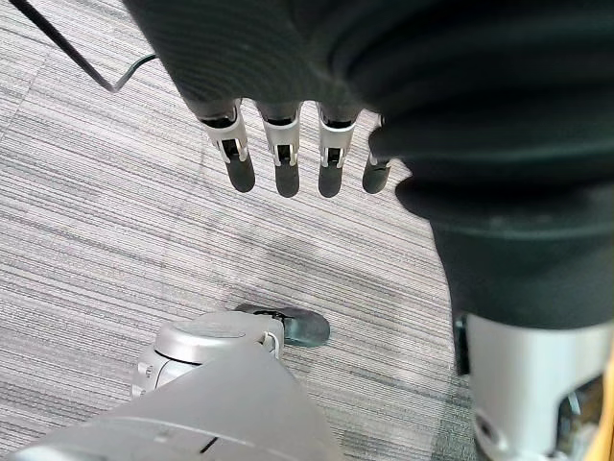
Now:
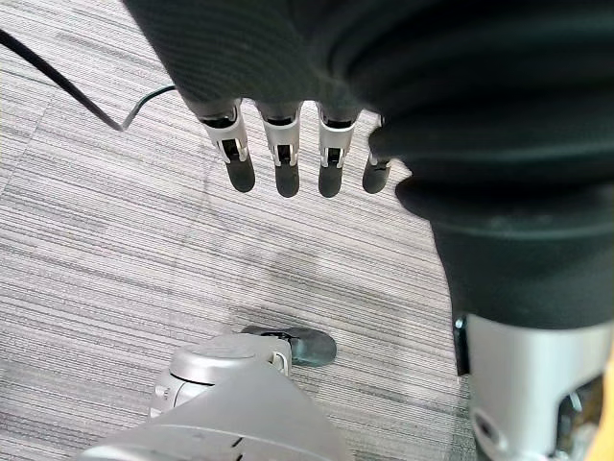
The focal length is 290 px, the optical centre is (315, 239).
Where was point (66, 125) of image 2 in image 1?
[60, 87]
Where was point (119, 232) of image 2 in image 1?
[112, 202]
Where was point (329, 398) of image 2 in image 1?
[320, 378]
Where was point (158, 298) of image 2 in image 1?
[151, 270]
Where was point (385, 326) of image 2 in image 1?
[380, 310]
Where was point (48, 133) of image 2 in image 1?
[41, 95]
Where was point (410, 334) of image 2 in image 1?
[404, 320]
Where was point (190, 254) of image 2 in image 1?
[185, 228]
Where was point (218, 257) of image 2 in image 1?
[213, 233]
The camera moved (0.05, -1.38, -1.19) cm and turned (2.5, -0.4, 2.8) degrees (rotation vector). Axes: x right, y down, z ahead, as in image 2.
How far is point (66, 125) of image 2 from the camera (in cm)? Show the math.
Match in image 1: (60, 87)
Lens distortion: small
Without the rotation = (60, 87) rotated by (-2.5, 0.4, -2.8) degrees = (62, 116)
Disparity in y = 116 - 125 = -9 px, too small to triangulate
Depth by eye ≈ 53.7 cm
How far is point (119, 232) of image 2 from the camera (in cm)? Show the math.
Match in image 1: (112, 202)
Lens distortion: small
Without the rotation = (112, 202) rotated by (-2.5, 0.4, -2.8) degrees = (115, 225)
Disparity in y = 225 - 232 = -7 px, too small to triangulate
Depth by eye ≈ 52.2 cm
